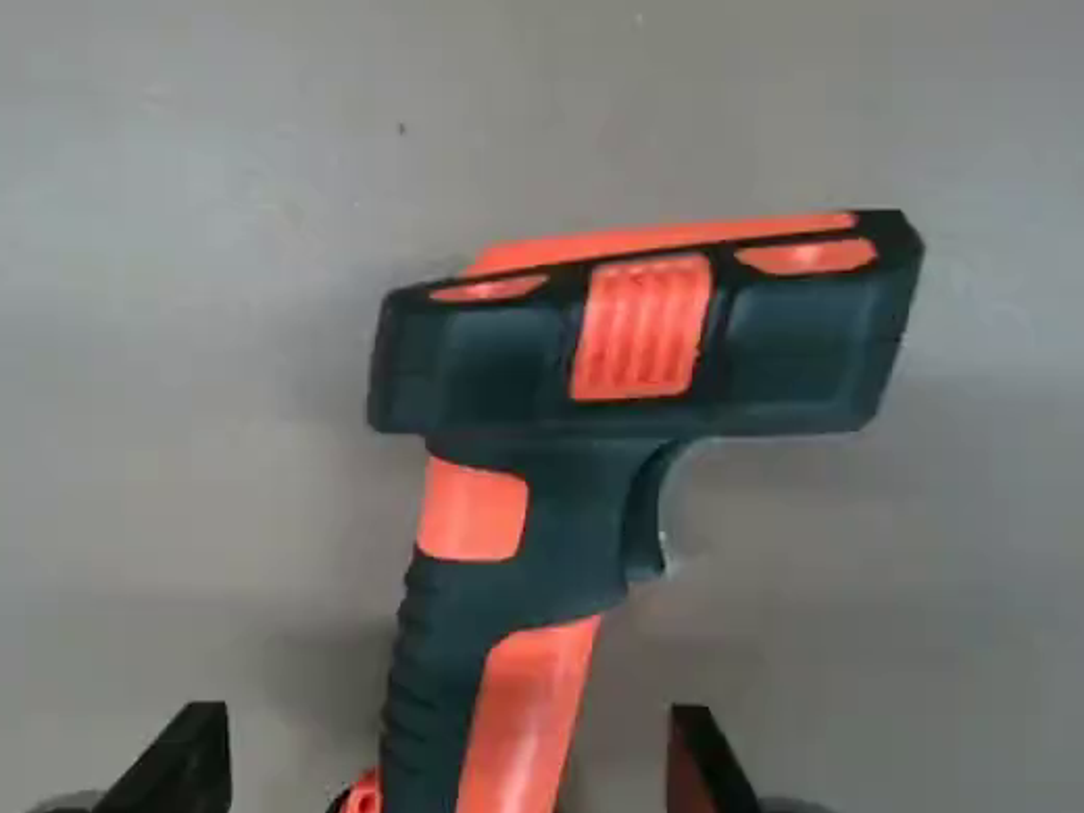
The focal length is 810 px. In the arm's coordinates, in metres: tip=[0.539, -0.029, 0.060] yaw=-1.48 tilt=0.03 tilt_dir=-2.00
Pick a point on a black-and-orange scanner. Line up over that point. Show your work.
Black-and-orange scanner: pixel (559, 370)
Where the gripper would land: (455, 687)
Error right in the image ≈ 0.020 m
Error up in the image ≈ 0.067 m
Image right, in the arm's axes = (cos(yaw), sin(yaw)) = (cos(-1.48), sin(-1.48)) = (0.091, -0.996)
Image up, in the arm's axes = (-sin(yaw), cos(yaw)) = (0.996, 0.091)
Move = error right * image right + error up * image up = 0.020 * (0.091, -0.996) + 0.067 * (0.996, 0.091) = (0.069, -0.014) m
New position = tip + move = (0.539, -0.029) + (0.069, -0.014) = (0.608, -0.043) m
Distance to move = sqrt(0.069^2 + (-0.014)^2) = 0.070 m
Lined up before moving (within 0.02 m)? 0.070 >= 0.02, so no
